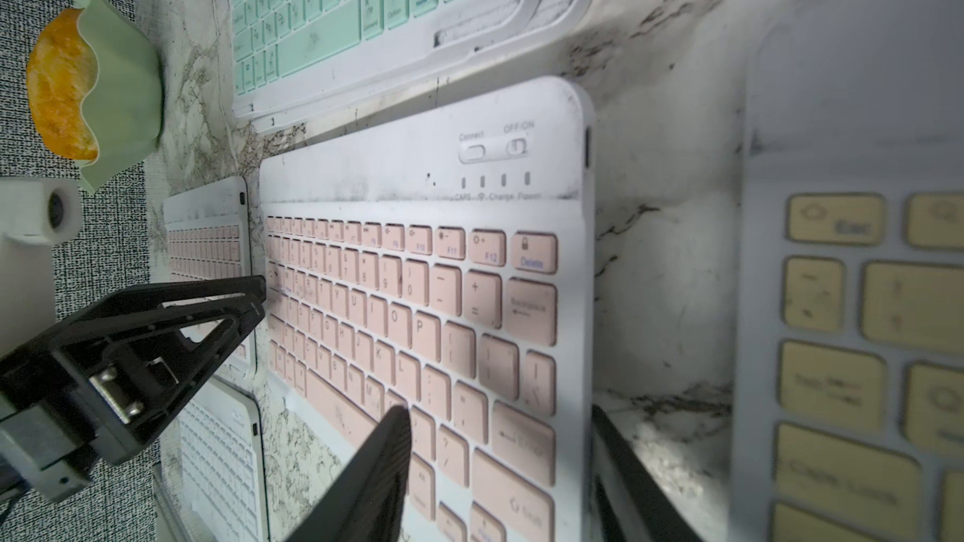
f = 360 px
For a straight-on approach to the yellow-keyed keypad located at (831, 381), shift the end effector 2.8 inches right and 1.1 inches up.
